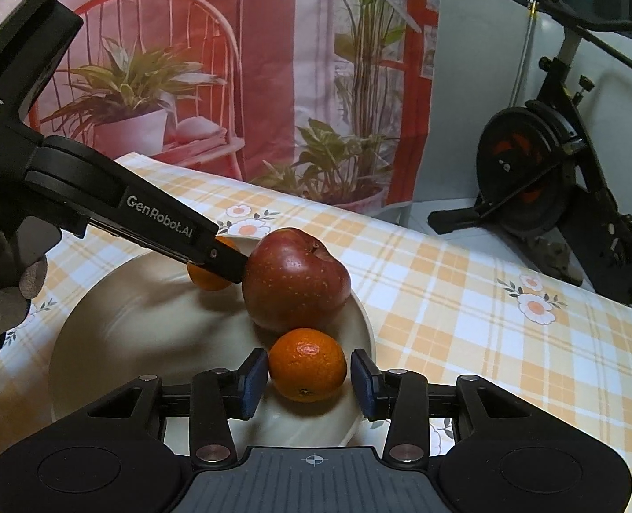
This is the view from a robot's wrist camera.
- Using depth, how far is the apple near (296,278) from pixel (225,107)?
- 53.3 centimetres
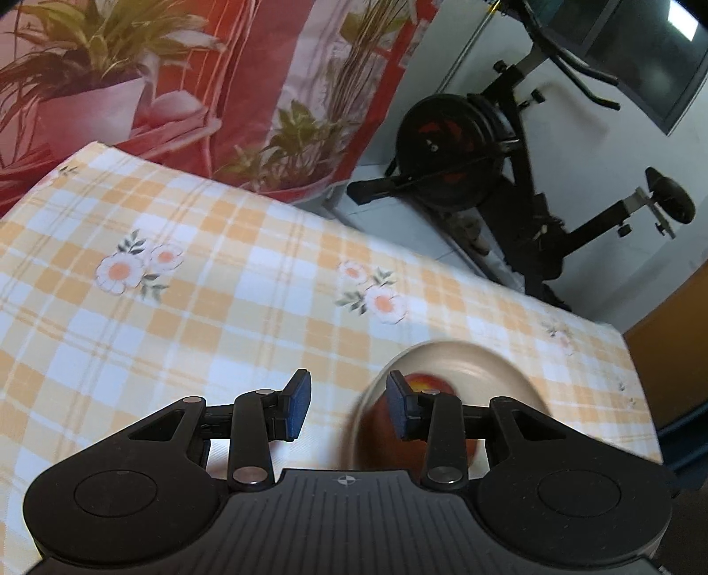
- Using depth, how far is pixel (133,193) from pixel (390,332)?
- 26.1 centimetres
